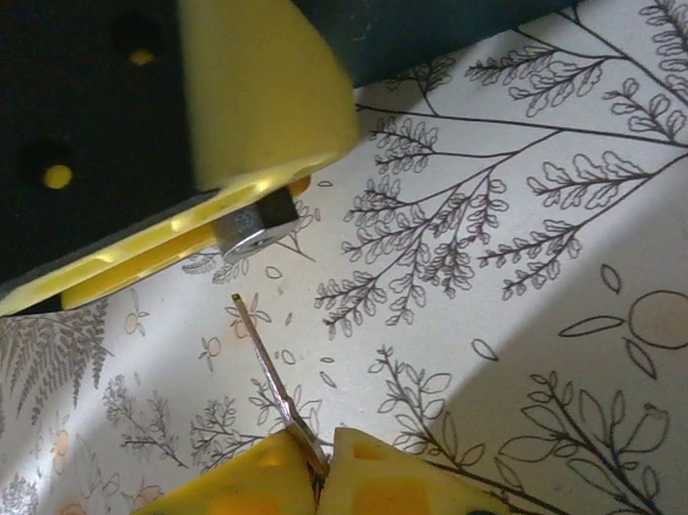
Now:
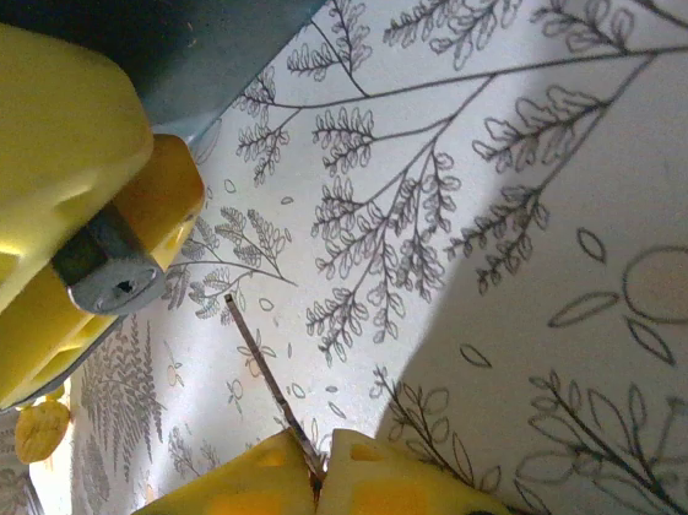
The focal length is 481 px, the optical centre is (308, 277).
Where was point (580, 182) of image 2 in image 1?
[613, 229]
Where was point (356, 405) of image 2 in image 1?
[350, 377]
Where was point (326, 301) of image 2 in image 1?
[344, 280]
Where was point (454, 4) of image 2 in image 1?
[539, 65]
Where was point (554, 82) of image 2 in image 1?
[611, 149]
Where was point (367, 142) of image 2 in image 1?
[426, 153]
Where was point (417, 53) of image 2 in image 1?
[495, 93]
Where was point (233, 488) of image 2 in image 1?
on the gripper
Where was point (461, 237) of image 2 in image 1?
[497, 250]
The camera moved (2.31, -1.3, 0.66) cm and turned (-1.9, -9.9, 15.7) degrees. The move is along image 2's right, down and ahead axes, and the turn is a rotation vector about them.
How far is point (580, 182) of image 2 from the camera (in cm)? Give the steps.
In image 1: (613, 229)
Lens distortion: small
With the camera's turn undone = (613, 229) rotated by (1.9, 9.9, -15.7) degrees = (715, 100)
Disparity in x = 715 - 580 = 135 px
Pixels from centre = 715 - 308 = 407 px
Depth = (focal length * move right - pixels from centre * move ahead) / disparity = (481 * 2.31 - 407 * 0.66) / 135 = (1111.11 - 268.62) / 135 = 842.49 / 135 = 6.2 cm
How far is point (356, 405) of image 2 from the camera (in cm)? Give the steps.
In image 1: (350, 377)
Lens distortion: small
With the camera's turn undone = (350, 377) rotated by (1.9, 9.9, -15.7) degrees = (459, 337)
Disparity in x = 459 - 356 = 103 px
Pixels from centre = 459 - 308 = 151 px
Depth = (focal length * move right - pixels from centre * move ahead) / disparity = (481 * 2.31 - 151 * 0.66) / 103 = (1111.11 - 99.66) / 103 = 1011.45 / 103 = 9.8 cm
